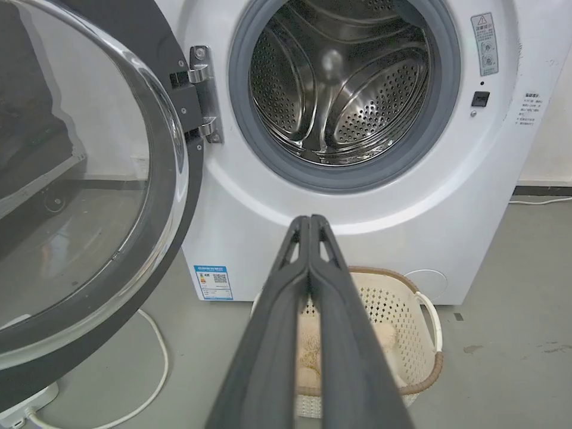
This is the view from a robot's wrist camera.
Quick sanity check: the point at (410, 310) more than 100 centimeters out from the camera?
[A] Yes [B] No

B

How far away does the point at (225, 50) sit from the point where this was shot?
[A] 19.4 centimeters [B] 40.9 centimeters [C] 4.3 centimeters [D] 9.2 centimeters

B

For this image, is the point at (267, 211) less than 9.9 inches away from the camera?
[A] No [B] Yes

A

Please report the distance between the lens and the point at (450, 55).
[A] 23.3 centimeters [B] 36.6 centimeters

B

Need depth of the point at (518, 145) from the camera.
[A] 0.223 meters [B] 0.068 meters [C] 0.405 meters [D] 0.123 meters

C

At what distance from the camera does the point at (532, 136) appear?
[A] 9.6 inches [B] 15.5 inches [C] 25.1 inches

B

